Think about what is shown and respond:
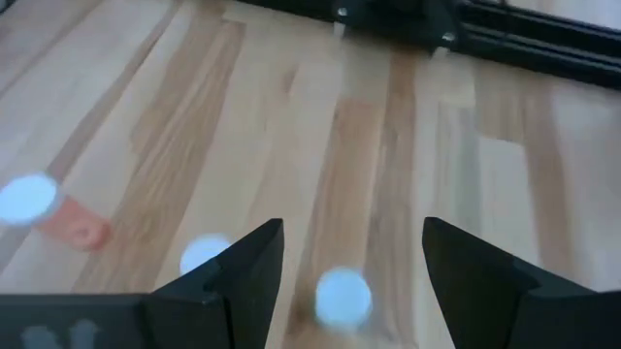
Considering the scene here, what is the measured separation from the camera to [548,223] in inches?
9.81

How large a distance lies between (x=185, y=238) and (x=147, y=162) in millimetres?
70

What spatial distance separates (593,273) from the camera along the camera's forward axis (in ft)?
0.77

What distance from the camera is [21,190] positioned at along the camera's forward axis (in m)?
0.15

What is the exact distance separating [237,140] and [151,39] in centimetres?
14.1

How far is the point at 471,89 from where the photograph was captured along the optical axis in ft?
1.02

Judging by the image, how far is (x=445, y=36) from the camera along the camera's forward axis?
11.96 inches

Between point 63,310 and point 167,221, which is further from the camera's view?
point 167,221

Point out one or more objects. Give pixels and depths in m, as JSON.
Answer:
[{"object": "white-capped bottle", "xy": [342, 297], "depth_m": 0.148}]

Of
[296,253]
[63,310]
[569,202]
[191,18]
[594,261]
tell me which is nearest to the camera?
[63,310]

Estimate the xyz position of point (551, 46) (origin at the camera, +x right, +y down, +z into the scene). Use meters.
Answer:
(0.255, -0.139, 0.330)

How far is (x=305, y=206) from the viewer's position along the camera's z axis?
0.23 metres

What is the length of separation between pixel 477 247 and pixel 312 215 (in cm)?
15.8

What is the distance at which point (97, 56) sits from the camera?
0.909ft

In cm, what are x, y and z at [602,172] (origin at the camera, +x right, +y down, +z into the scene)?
(26.1, -0.4, 27.9)

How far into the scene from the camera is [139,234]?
210 millimetres

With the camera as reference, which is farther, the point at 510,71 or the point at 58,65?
the point at 510,71

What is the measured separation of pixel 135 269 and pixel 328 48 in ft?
0.84
